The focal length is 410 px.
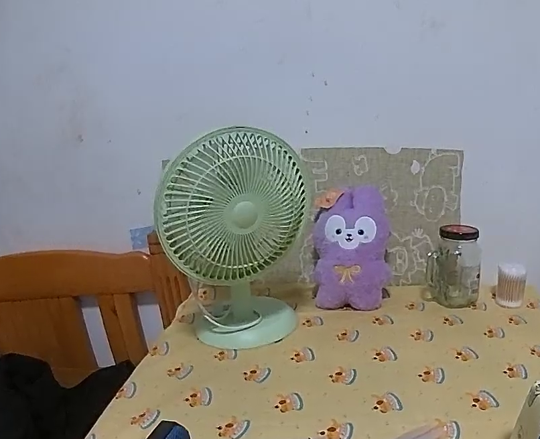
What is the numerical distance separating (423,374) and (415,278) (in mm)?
343

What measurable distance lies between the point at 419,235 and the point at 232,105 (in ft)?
1.471

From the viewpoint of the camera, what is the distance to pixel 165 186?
1.673 ft

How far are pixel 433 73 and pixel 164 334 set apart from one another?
682 millimetres

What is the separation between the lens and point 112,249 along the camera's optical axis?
0.879 m

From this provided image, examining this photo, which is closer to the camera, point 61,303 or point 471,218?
point 471,218

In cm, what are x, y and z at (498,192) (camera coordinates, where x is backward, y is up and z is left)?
(-73.6, 7.0, -44.7)

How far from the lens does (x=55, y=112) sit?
844 mm

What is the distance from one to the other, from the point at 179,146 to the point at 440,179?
1.700 feet

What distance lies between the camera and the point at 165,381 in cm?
52.9

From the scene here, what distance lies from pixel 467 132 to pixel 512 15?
0.282 metres

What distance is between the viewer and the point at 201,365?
56.4cm

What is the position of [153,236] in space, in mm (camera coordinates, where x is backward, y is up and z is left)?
(-823, -26, 239)

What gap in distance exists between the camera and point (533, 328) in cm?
55.1

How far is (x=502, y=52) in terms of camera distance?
685mm

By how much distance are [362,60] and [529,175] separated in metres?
0.407

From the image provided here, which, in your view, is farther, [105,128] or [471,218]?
[105,128]

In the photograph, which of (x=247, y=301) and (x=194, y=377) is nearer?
(x=194, y=377)

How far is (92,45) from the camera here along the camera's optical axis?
2.639 ft

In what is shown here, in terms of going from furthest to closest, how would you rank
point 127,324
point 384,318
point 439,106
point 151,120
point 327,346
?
point 127,324 > point 151,120 > point 439,106 > point 384,318 > point 327,346

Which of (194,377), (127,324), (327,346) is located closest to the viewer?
(194,377)

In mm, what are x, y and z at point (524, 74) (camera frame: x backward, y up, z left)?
(-683, 323, -482)

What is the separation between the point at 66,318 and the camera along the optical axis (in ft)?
2.971
